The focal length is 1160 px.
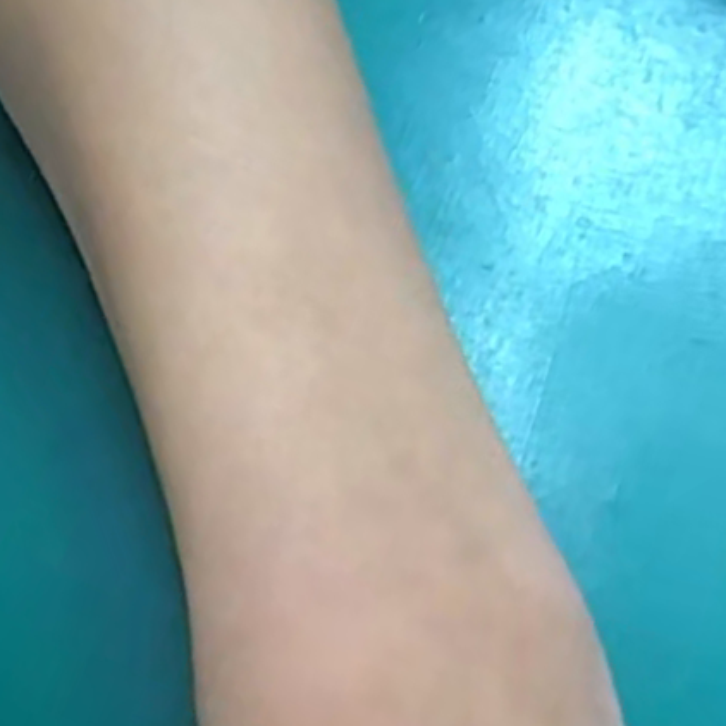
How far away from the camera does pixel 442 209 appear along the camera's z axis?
0.213 m

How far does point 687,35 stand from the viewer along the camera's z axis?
8.91 inches

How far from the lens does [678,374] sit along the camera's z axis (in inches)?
7.73

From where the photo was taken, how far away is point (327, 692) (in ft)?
0.426

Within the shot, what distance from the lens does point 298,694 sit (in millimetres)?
131

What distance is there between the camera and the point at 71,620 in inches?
7.07

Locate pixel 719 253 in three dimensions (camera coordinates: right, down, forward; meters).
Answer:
(0.062, -0.019, 0.206)

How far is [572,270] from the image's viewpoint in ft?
0.675

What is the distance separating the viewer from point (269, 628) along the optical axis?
0.438 feet

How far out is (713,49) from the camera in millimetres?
224

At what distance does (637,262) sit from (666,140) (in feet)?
0.095

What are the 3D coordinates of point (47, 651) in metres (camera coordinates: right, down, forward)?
(-0.049, 0.044, 0.179)

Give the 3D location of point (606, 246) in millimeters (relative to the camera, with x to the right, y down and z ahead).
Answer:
(43, -21, 207)
